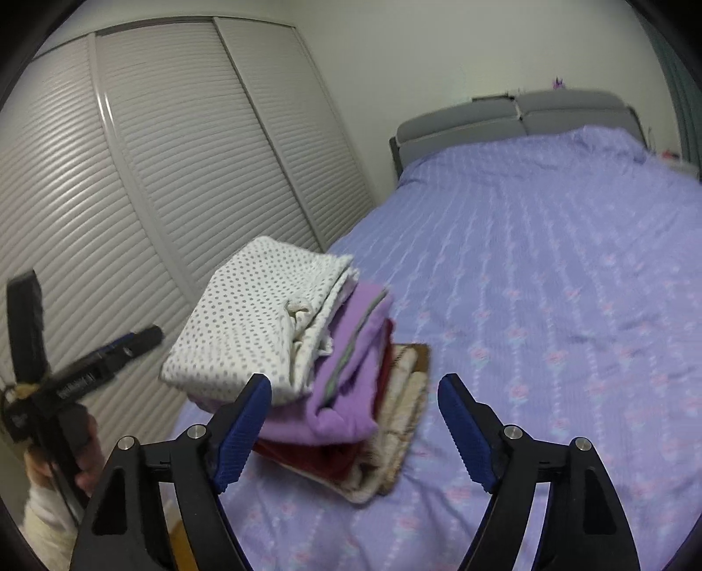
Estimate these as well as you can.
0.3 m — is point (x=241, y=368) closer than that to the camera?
yes

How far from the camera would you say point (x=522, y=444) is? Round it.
0.06 m

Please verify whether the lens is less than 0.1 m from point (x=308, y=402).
no

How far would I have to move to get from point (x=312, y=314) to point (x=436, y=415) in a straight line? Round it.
0.19 m

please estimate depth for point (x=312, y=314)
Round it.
0.20 m

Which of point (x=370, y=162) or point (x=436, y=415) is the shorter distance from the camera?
point (x=436, y=415)

